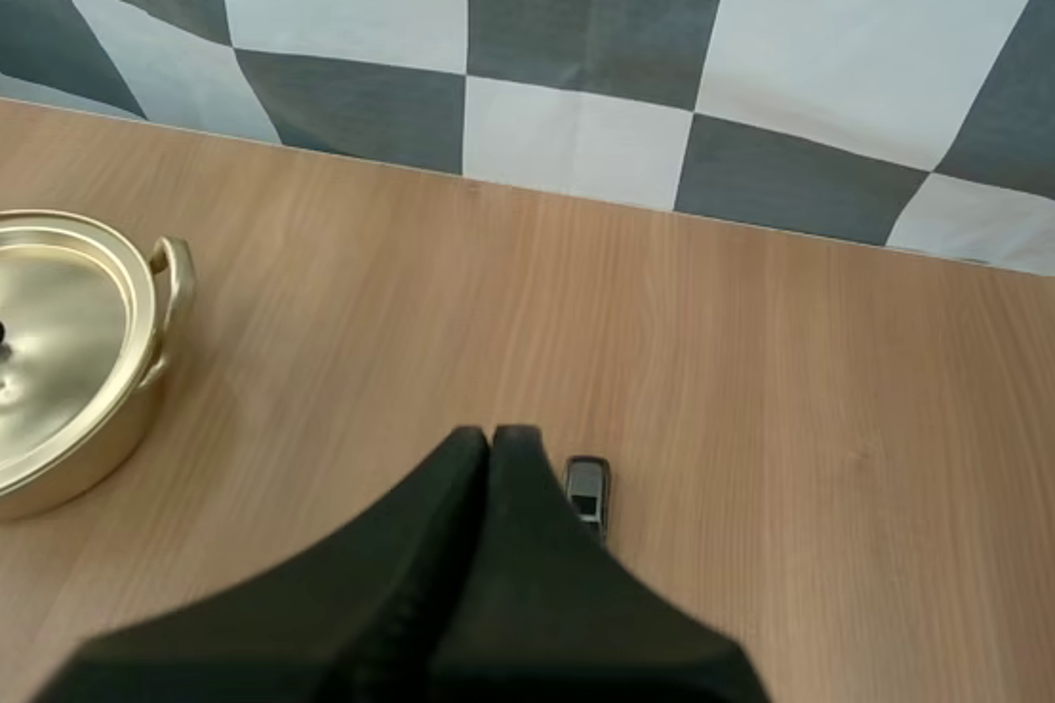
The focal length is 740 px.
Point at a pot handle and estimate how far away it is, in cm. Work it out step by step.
Position in the image: (174, 256)
Edge pixels: (164, 372), (175, 239)
Apparent size = sqrt((175 - 164)**2 + (372 - 239)**2) = 133 px
Physical size ~ 6.9 cm
Depth = focal length * physical size / apparent size = 740 * 6.9 / 133 = 38.4 cm
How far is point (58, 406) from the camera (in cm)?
35.2
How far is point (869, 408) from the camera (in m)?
0.457
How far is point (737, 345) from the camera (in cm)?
47.7
